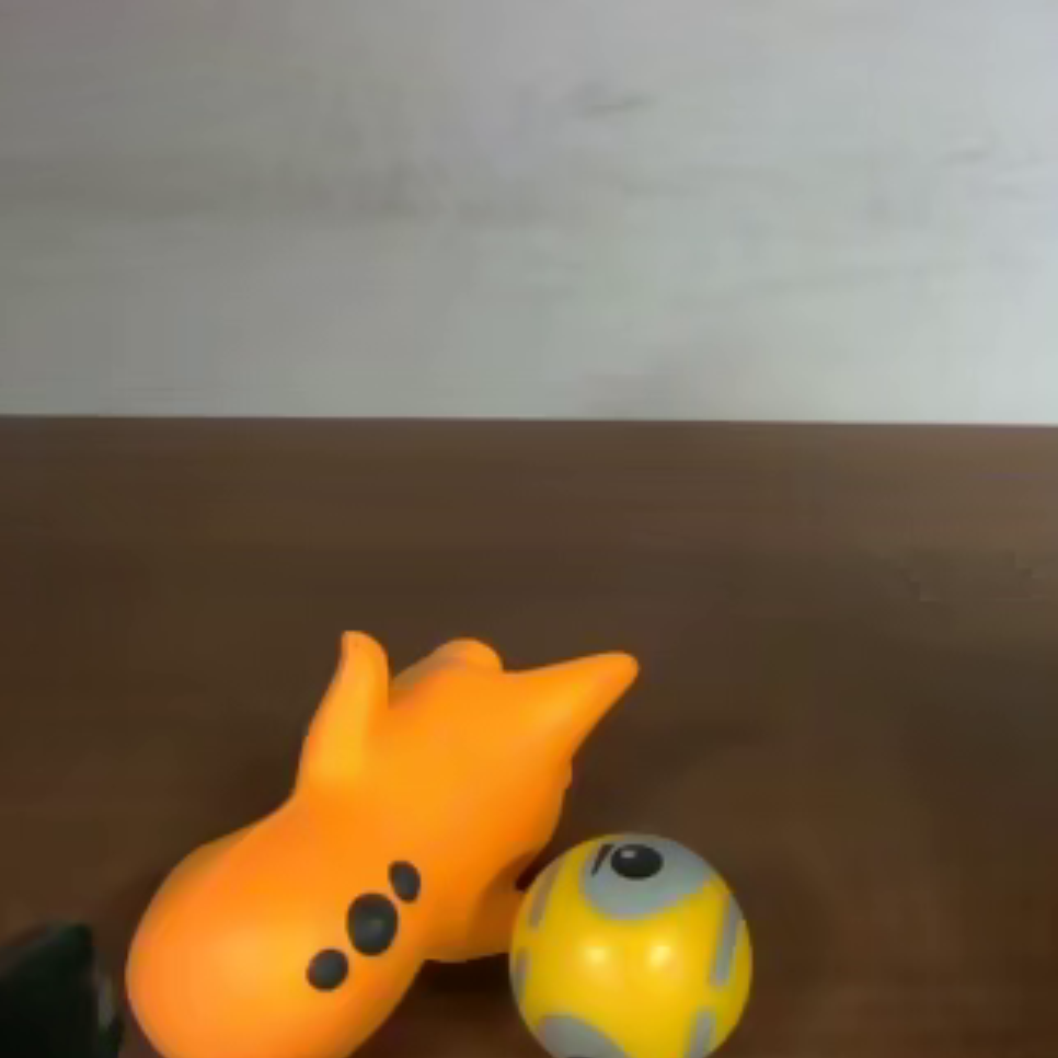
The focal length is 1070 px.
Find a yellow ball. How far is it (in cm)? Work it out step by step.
Location: (625, 957)
Opposite edges: (510, 959), (750, 959)
Size in the image = 750 - 510 = 240 px
True size: about 5.6 cm
Depth = focal length * true size / size in the image = 1070 * 5.6 / 240 = 25.0 cm
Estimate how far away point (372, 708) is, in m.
0.292
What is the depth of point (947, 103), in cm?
52.6
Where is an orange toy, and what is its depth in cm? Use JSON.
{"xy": [379, 869], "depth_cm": 25.6}
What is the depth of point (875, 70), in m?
0.520
